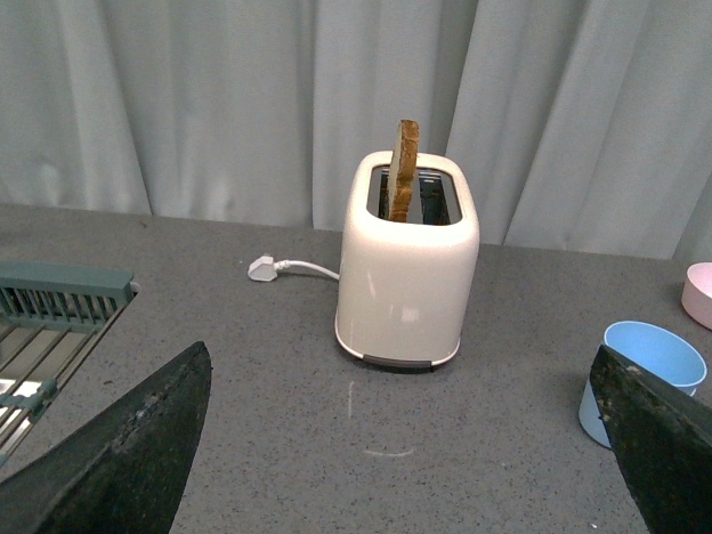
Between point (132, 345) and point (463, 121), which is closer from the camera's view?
point (132, 345)

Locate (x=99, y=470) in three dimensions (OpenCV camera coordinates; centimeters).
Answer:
(-3.6, 2.9, 6.3)

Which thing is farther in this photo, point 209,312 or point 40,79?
point 40,79

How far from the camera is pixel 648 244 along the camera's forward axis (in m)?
0.70

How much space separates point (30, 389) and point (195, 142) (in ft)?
1.30

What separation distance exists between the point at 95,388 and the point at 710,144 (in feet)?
2.65

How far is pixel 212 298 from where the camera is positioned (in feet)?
1.88

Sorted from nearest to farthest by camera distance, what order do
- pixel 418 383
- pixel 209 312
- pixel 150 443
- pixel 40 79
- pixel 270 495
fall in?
pixel 150 443 → pixel 270 495 → pixel 418 383 → pixel 209 312 → pixel 40 79

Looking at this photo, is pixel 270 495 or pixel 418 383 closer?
pixel 270 495

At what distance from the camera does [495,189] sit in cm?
68.1

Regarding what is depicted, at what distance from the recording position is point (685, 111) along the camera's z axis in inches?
23.42

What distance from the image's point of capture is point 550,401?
1.503 ft

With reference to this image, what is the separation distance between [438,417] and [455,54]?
17.98 inches

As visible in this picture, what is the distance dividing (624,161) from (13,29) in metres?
0.86

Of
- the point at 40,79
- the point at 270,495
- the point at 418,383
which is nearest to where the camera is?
the point at 270,495

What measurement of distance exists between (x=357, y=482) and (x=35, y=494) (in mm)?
351

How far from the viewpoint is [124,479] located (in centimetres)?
6.8

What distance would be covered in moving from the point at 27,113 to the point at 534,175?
2.464ft

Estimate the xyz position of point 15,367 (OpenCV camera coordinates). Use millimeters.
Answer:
(-390, 116, 514)

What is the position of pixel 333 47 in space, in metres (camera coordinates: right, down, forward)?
(-0.029, -0.283, 0.591)

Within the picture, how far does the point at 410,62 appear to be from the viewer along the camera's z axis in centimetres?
59.3

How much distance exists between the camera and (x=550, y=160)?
2.075 ft

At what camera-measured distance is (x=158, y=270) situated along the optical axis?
24.38 inches
